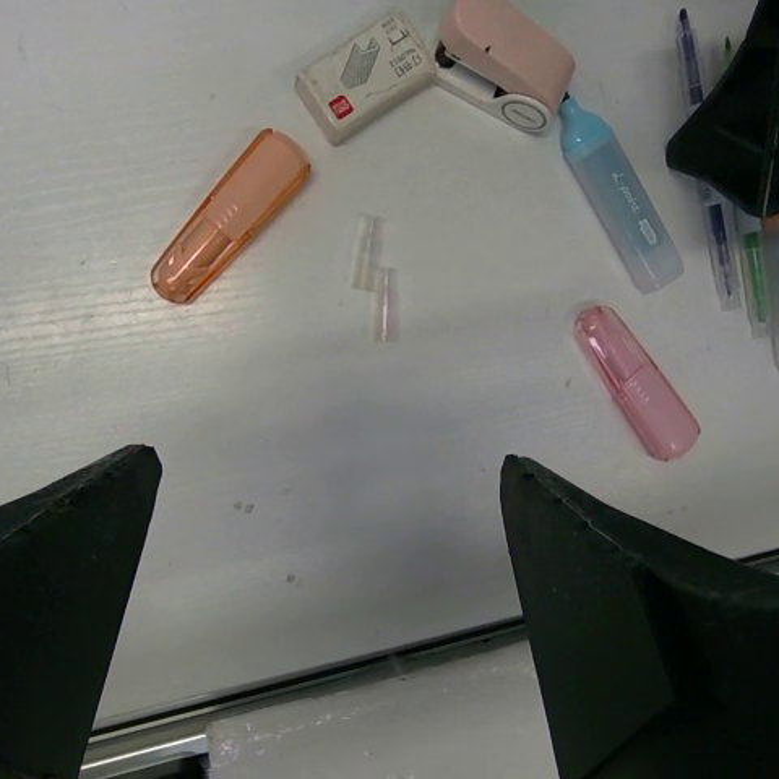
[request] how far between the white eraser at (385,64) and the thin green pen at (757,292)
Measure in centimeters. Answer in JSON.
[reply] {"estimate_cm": 21.5}
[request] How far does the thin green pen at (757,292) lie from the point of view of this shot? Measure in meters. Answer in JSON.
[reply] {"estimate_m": 0.317}
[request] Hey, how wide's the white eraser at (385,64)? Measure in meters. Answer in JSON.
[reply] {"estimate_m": 0.031}
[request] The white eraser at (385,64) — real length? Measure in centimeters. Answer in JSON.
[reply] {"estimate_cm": 5.5}
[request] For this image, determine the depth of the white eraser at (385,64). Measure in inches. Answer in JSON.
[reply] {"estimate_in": 10.5}
